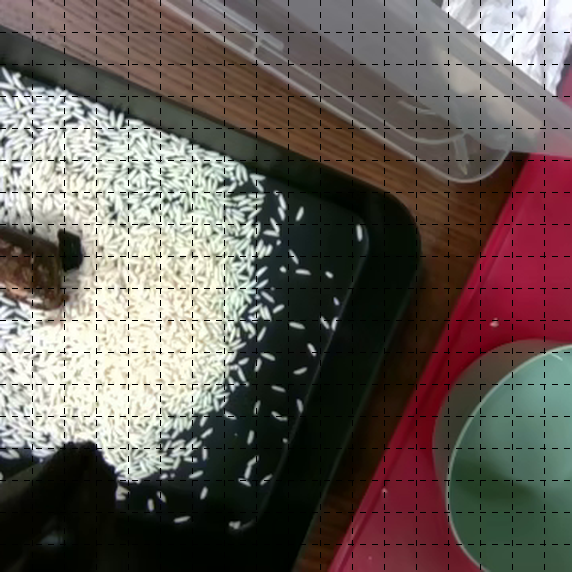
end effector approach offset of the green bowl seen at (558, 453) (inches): 5.7
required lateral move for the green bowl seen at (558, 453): right
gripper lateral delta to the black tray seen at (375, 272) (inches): right 0.3
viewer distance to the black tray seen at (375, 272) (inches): 9.2
